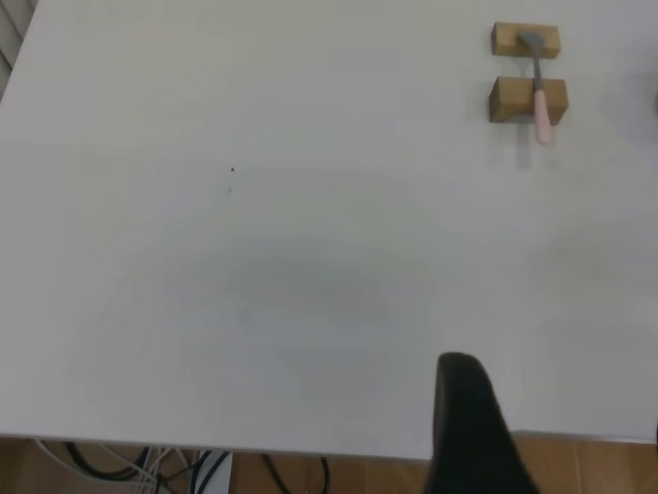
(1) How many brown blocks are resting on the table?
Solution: There are two brown blocks on the table.
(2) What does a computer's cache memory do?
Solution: It keeps frequently used data close to the processor so it can be reached faster.
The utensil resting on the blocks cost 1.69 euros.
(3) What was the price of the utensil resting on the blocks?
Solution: 1.69 euros
(4) Depth reading at the spoon located at (538,95)? No need to be exact.
Solution: 550 mm.
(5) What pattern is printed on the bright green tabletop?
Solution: The tabletop is plain white, not green.
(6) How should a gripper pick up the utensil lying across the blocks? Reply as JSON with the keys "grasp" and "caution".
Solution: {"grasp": "close gently around the handle and lift straight up", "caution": "avoid knocking the blocks underneath"}
